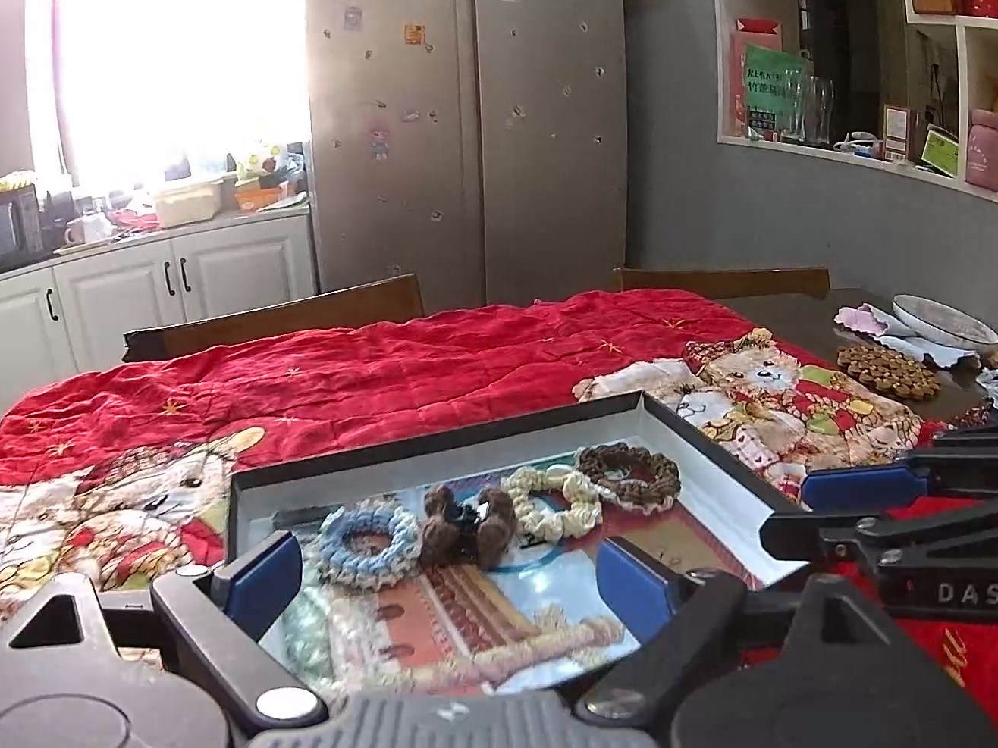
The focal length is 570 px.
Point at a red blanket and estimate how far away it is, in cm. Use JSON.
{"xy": [143, 441], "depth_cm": 46.7}
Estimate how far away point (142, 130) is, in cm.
177.4
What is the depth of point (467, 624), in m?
0.282
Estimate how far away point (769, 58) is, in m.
1.003
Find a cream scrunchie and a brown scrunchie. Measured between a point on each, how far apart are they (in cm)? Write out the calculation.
Cream scrunchie: at (577, 520), depth ~ 32.9 cm
Brown scrunchie: at (594, 461), depth ~ 37.7 cm
Difference in the image plane ~ 3.7 cm
Depth difference = 37.7 - 32.9 = 4.8 cm
Total distance = sqrt(difference in the image plane**2 + depth difference**2) = sqrt(3.7**2 + 4.8**2) = 6.1 cm
